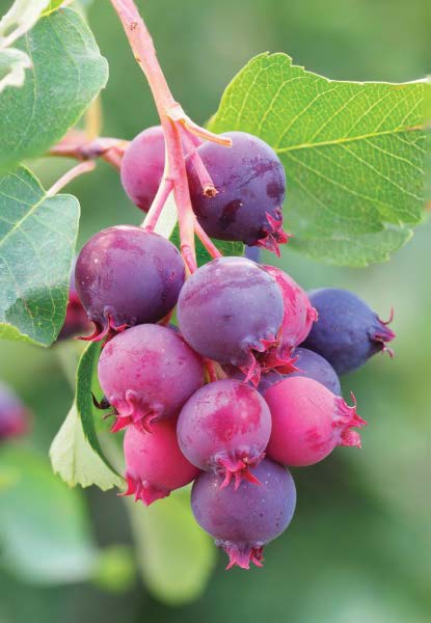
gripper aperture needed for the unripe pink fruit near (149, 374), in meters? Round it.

0.01 m

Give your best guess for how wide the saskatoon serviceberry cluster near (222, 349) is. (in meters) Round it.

0.03 m

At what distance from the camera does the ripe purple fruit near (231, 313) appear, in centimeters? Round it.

15 cm

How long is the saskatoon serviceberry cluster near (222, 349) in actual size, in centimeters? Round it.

5 cm

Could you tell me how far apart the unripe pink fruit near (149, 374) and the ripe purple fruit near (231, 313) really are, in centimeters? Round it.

1 cm

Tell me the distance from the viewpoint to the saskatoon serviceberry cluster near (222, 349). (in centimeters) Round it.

15 cm

